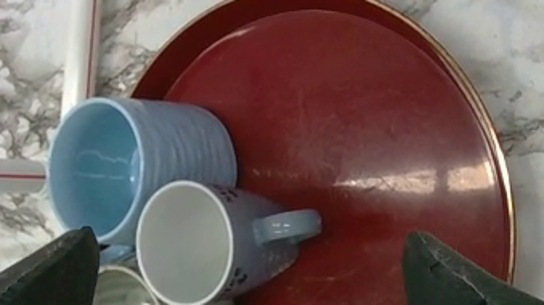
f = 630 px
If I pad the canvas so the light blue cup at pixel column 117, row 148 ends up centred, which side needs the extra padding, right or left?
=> Left
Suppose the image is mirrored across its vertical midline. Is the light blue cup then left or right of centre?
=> Right
